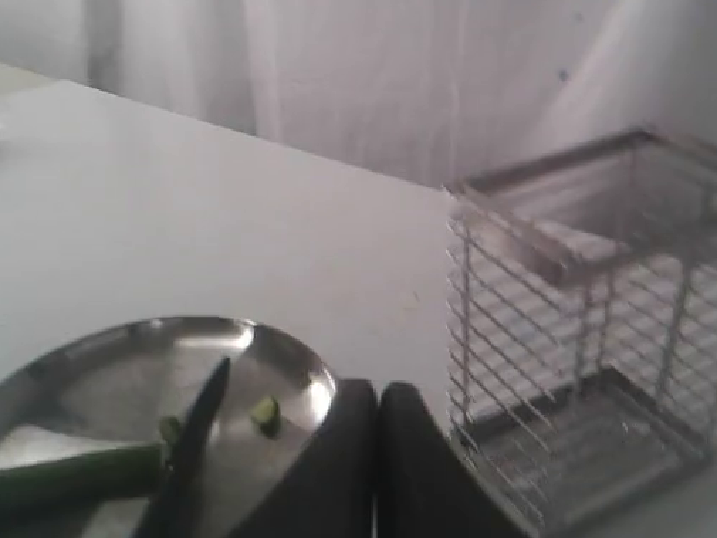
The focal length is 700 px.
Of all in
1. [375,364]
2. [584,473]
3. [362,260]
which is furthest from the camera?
[362,260]

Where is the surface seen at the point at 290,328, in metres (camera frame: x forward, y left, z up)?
(0.603, 0.058, -0.051)

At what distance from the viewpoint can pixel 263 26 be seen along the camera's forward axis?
0.948 metres

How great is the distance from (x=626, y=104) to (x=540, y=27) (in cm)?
12.1

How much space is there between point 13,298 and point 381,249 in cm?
35.3

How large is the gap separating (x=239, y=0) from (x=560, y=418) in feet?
2.375

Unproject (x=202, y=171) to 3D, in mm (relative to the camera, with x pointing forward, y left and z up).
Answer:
(909, 202, 127)

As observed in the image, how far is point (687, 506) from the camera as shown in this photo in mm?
422

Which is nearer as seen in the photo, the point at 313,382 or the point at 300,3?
the point at 313,382

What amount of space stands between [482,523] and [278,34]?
3.075 ft

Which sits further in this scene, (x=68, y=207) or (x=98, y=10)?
(x=98, y=10)

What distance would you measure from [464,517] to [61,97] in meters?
1.276

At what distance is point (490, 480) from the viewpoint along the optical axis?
44.6 centimetres

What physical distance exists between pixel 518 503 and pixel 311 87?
67.0 centimetres

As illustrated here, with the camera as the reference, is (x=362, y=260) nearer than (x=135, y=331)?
No

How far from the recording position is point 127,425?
19.89 inches

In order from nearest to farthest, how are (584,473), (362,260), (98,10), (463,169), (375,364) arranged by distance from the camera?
(584,473) < (375,364) < (362,260) < (463,169) < (98,10)

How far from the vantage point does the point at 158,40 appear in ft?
3.576

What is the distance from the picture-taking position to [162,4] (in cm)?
104.6

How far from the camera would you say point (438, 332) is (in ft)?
1.934

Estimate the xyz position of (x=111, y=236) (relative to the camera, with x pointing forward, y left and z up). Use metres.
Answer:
(0.765, 0.266, 0.036)

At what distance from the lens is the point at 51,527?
44.0cm

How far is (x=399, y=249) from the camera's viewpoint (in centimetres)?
71.4
